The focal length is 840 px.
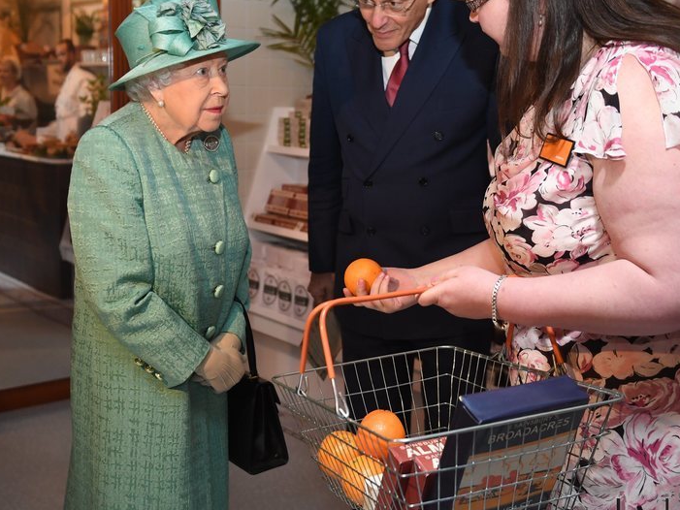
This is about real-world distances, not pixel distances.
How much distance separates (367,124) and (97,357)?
1.04m

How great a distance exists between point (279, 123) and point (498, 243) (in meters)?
3.14

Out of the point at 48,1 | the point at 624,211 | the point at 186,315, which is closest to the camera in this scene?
the point at 624,211

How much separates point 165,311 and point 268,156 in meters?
2.76

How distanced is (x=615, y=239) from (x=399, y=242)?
1292 mm

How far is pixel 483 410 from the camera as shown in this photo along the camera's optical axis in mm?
1091

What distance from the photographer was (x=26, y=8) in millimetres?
3795

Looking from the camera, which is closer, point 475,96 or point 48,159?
point 475,96

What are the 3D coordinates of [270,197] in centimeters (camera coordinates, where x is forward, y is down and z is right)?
(446, -31, -37)

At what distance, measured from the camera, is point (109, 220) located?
1.82 m

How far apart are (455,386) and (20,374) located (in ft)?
8.39

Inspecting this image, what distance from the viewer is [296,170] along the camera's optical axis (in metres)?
4.66

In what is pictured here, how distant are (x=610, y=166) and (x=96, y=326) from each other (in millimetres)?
1274

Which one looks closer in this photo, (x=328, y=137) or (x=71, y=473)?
(x=71, y=473)

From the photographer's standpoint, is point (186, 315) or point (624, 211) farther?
point (186, 315)

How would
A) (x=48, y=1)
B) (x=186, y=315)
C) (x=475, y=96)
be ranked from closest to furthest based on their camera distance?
1. (x=186, y=315)
2. (x=475, y=96)
3. (x=48, y=1)

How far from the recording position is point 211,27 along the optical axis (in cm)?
197

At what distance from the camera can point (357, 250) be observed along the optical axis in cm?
259

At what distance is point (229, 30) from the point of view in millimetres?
4442

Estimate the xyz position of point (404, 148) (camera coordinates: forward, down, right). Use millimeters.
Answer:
(2428, -306, 186)

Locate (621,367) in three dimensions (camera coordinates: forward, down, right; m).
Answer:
(1.38, 0.18, 0.45)

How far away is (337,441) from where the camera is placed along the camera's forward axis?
1.21 meters

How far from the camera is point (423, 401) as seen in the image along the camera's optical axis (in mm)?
1848
